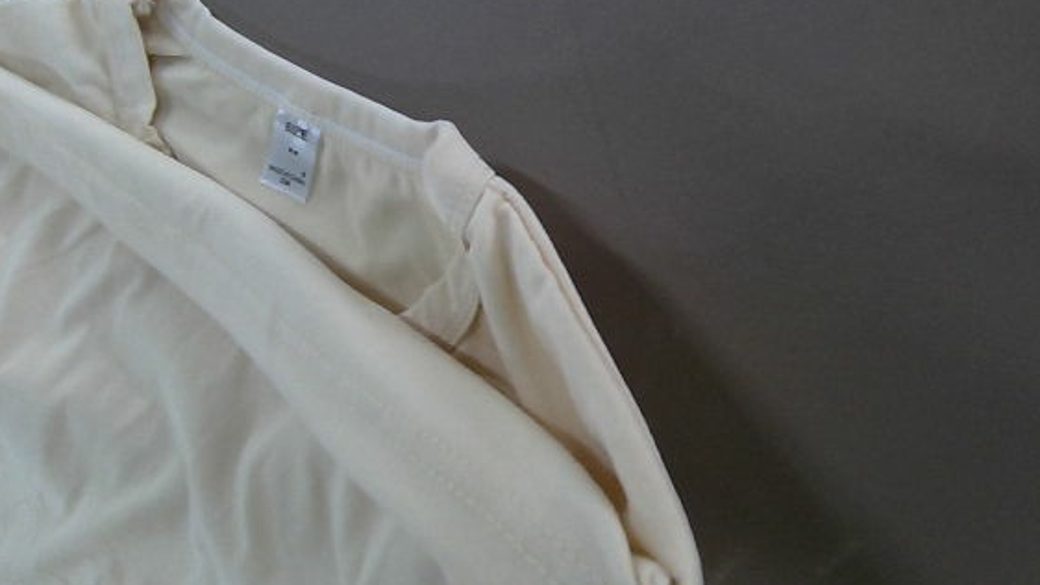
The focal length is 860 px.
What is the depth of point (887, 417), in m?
0.221
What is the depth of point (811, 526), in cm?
23.0
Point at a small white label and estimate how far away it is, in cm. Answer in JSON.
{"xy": [295, 152], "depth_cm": 26.6}
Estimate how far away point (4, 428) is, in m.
0.317
